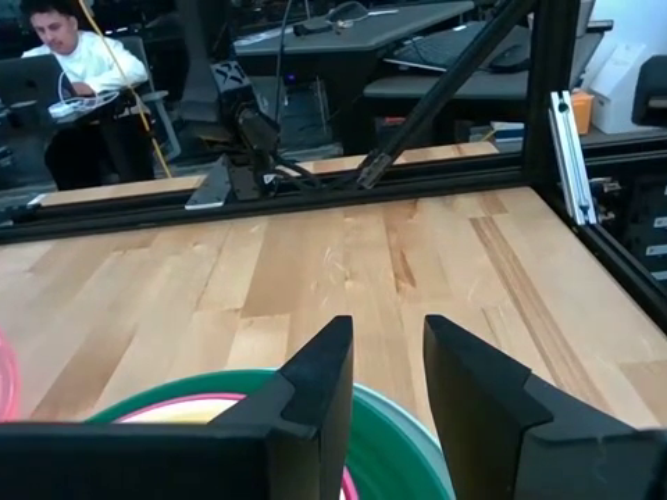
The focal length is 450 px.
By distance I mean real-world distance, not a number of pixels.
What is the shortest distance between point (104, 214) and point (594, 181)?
63.5 cm

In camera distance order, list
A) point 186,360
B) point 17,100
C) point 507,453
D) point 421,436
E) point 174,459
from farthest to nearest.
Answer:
point 17,100, point 186,360, point 421,436, point 507,453, point 174,459

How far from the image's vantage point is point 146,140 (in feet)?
7.377

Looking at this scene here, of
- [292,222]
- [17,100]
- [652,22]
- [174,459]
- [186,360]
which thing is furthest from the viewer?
[652,22]

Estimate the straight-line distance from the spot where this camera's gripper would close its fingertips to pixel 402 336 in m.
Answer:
0.256

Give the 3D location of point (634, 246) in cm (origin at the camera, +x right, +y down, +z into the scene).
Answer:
(39.0, -0.4, 57.0)

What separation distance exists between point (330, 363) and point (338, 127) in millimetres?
884

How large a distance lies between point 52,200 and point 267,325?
0.515 meters

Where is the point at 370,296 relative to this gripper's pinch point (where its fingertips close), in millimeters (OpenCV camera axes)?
(21, 22, 298)

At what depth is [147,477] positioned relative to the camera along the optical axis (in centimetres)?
3.6

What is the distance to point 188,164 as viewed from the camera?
253.4 centimetres

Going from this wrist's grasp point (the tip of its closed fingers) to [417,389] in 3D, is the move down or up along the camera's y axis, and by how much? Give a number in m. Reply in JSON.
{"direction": "down", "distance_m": 0.077}

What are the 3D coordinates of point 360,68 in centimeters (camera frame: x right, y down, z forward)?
(5.1, -33.8, 84.1)

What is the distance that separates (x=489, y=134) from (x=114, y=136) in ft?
6.165

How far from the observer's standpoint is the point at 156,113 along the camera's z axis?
2.455 metres

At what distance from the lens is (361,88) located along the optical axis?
0.857 meters

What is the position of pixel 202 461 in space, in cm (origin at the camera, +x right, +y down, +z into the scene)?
(-1.0, 1.7, 3.6)

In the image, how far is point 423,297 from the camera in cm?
39.5

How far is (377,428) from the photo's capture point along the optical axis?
0.244 m

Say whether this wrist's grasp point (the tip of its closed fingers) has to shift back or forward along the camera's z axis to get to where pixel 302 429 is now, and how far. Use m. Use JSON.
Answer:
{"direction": "back", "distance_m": 0.053}

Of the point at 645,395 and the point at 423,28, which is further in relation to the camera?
the point at 423,28

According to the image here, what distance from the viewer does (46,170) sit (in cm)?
318.9

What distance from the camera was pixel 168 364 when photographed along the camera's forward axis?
0.366 meters

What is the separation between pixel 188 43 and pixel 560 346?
0.468m

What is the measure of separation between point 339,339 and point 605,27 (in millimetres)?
1223

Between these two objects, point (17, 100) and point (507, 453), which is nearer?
point (507, 453)
